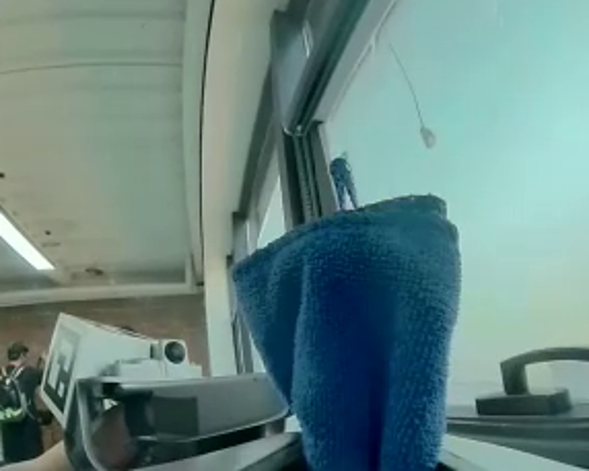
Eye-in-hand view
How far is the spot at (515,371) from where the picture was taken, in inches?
~9.8 in
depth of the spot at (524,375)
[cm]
~24.2 cm
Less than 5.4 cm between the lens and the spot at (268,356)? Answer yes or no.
no
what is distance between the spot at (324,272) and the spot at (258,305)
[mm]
~29 mm
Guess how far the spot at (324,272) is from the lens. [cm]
~8.2 cm
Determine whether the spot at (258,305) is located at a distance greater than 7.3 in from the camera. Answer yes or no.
no
